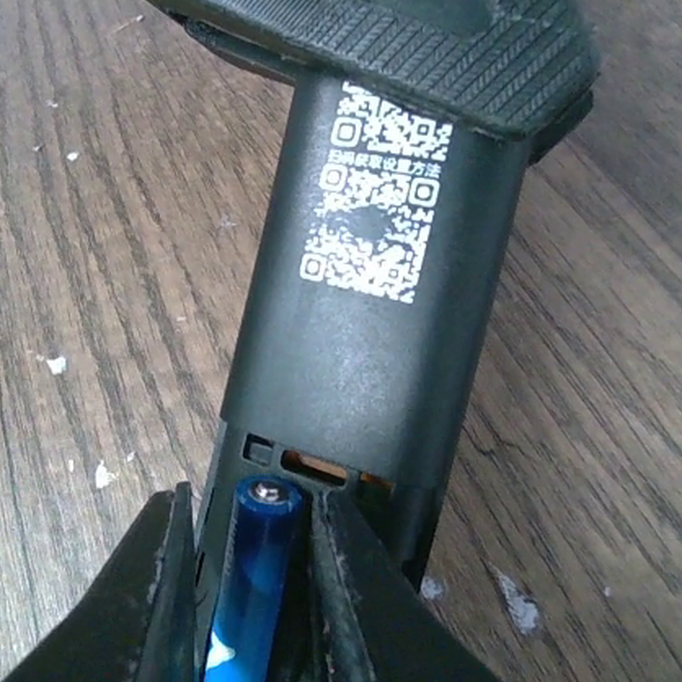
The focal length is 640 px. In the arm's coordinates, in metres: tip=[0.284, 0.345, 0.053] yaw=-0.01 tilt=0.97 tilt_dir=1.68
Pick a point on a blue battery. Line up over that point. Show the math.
Blue battery: pixel (258, 570)
Going straight down, the gripper lands at: (278, 529)
Error right in the image: about -0.002 m
Error up in the image: about -0.006 m
Image right, in the arm's axes = (cos(yaw), sin(yaw)) = (cos(-0.01), sin(-0.01)) = (1.000, -0.010)
Image up, in the arm's axes = (-sin(yaw), cos(yaw)) = (0.010, 1.000)
Move = error right * image right + error up * image up = -0.002 * (1.000, -0.010) + (-0.006) * (0.010, 1.000) = (-0.002, -0.006) m
Goal = tip + move = (0.284, 0.345) + (-0.002, -0.006) = (0.282, 0.339) m
Length of the move = sqrt((-0.002)^2 + (-0.006)^2) = 0.006 m
Lined up before the move (within 0.02 m)? 0.006 < 0.02, so yes
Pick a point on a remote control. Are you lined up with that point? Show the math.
Remote control: pixel (377, 335)
Going straight down, the gripper lands at: (278, 529)
Error right in the image: about 0.018 m
Error up in the image: about 0.026 m
Image right, in the arm's axes = (cos(yaw), sin(yaw)) = (cos(-0.01), sin(-0.01)) = (1.000, -0.010)
Image up, in the arm's axes = (-sin(yaw), cos(yaw)) = (0.010, 1.000)
Move = error right * image right + error up * image up = 0.018 * (1.000, -0.010) + 0.026 * (0.010, 1.000) = (0.018, 0.026) m
Goal = tip + move = (0.284, 0.345) + (0.018, 0.026) = (0.302, 0.371) m
Length of the move = sqrt(0.018^2 + 0.026^2) = 0.032 m
Lined up (within 0.02 m)? 0.032 >= 0.02, so no
